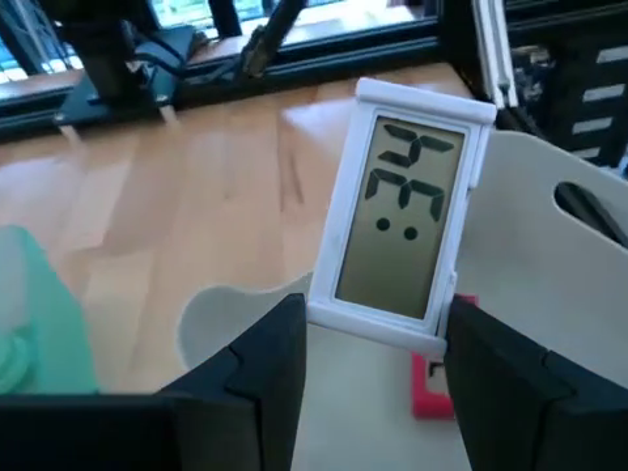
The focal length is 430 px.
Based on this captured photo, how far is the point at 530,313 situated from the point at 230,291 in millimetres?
165

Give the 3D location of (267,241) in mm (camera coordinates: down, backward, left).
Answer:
(4, -307, 33)

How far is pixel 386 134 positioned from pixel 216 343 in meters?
0.128

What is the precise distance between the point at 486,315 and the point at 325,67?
407mm

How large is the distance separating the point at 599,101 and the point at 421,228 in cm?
50.6

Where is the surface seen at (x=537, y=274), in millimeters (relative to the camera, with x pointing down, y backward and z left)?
(22, -240, -130)

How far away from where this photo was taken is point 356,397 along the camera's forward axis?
0.707ft

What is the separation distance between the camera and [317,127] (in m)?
0.400

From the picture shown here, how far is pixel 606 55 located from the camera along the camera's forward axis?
1.443ft

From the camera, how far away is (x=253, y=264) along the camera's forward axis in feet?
0.962

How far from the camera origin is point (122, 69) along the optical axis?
435 mm

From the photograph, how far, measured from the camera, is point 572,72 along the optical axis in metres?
0.450

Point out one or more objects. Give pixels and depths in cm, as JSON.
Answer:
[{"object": "grey display", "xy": [404, 209], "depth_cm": 10.2}]

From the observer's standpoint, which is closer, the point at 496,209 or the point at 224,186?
the point at 496,209

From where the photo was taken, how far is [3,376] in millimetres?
248

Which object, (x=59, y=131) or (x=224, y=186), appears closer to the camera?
(x=224, y=186)

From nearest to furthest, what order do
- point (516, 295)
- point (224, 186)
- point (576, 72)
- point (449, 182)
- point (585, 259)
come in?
1. point (449, 182)
2. point (585, 259)
3. point (516, 295)
4. point (224, 186)
5. point (576, 72)

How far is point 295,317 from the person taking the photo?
0.090 m
